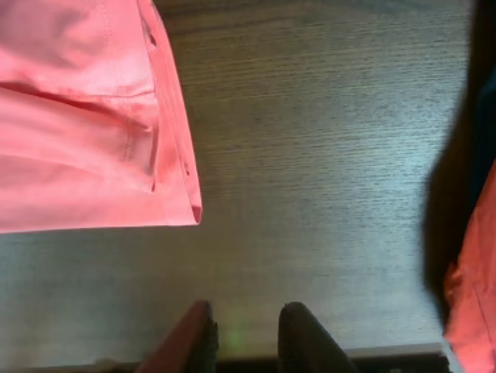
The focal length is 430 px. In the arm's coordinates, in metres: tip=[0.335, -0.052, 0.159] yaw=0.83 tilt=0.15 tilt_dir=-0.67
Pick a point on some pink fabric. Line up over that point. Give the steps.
Pink fabric: pixel (7, 119)
Where the gripper would land: (243, 63)
Error right in the picture ≈ -0.139 m
Error up in the picture ≈ -0.031 m
Picture right, in the arm's axes = (cos(yaw), sin(yaw)) = (cos(0.83), sin(0.83)) = (0.675, 0.738)
Picture up, in the arm's axes = (-sin(yaw), cos(yaw)) = (-0.738, 0.675)
Move = error right × picture right + error up × picture up = -0.139 × (0.675, 0.738) + (-0.031) × (-0.738, 0.675) = (-0.071, -0.124) m
New position = tip + move = (0.335, -0.052) + (-0.071, -0.124) = (0.264, -0.176) m
Distance to move = √((-0.071)² + (-0.124)²) = 0.143 m
Lined up already (within 0.02 m)? 0.143 ≥ 0.02, so no
